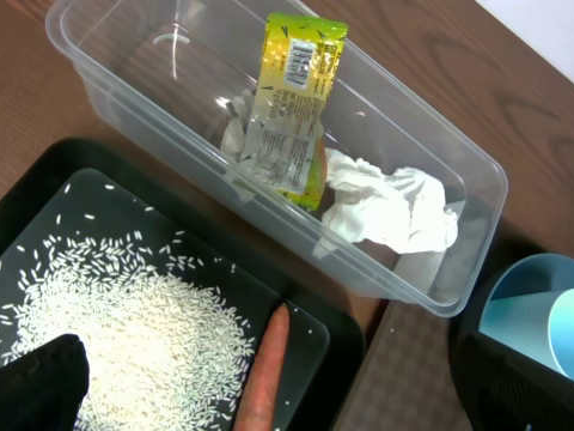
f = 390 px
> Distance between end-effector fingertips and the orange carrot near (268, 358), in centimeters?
Roughly 21.1cm.
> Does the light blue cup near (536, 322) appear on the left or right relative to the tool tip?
Right.
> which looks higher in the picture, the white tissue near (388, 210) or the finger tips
The white tissue near (388, 210).
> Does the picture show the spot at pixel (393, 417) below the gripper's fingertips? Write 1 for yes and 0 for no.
1.
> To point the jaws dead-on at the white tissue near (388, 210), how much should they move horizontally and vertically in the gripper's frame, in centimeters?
9.6cm right, 5.8cm down.
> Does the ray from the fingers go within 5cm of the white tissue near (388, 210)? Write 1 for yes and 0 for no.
0
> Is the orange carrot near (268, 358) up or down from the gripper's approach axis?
Down.
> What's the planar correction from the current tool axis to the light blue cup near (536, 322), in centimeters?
21.2cm right, 13.7cm down.
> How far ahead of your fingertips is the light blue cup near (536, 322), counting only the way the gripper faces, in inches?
Roughly 6.5in.
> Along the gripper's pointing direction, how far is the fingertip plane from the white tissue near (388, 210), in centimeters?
Roughly 20.7cm.
